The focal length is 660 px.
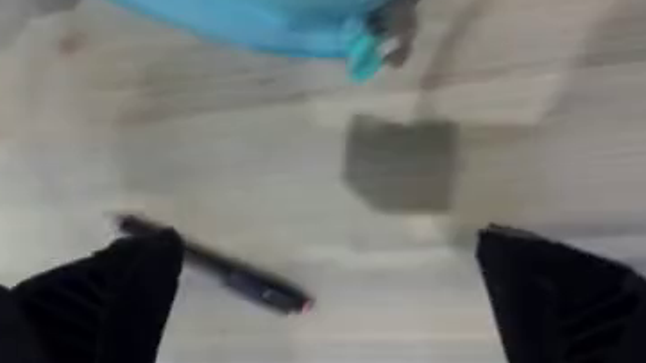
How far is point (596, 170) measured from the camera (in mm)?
337

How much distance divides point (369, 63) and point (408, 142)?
67 millimetres

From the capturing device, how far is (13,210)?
44.3 cm

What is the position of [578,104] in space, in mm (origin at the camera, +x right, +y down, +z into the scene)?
(130, -39, 332)

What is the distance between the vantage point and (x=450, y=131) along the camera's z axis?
0.353 m

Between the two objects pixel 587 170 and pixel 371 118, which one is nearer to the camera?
pixel 587 170

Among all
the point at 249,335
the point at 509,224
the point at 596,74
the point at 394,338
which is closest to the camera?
the point at 596,74

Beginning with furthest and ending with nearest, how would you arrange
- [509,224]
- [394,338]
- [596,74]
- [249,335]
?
[249,335], [394,338], [509,224], [596,74]

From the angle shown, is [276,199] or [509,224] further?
[276,199]

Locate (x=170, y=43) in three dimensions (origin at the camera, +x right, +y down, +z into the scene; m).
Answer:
(-0.089, -0.081, 0.387)

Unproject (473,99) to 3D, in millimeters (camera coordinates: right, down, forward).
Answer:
(79, -43, 346)

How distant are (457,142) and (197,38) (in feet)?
0.525

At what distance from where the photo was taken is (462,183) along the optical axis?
35.7cm

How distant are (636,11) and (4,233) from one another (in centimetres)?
41.0

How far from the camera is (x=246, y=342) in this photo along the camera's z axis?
41.5 cm

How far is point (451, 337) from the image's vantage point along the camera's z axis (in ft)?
1.237

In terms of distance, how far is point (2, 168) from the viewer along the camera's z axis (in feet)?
1.439

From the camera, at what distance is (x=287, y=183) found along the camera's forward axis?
15.16 inches

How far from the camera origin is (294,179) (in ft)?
1.258

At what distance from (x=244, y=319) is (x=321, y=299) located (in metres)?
0.054

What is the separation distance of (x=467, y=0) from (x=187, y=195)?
0.200 m

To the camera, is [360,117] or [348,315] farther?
[348,315]

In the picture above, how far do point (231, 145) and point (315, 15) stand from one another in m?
0.129
